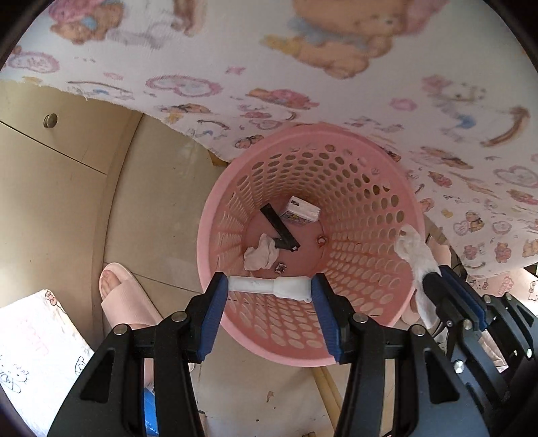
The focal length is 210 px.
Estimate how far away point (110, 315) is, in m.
0.285
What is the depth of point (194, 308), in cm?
7.9
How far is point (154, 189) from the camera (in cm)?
35.8
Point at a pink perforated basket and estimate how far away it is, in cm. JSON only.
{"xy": [370, 215], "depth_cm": 26.5}
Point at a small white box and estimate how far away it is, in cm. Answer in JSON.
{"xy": [300, 209], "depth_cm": 32.1}
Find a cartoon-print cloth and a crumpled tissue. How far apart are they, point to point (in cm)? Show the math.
Cartoon-print cloth: at (302, 73), depth: about 5.0 cm
Crumpled tissue: at (261, 254), depth: about 36.4 cm
Offset in the image plane: about 10.3 cm
Depth offset = 36.4 - 5.0 = 31.4 cm
Straight-line distance = sqrt(offset in the image plane^2 + depth offset^2) = sqrt(10.3^2 + 31.4^2) = 33.0 cm
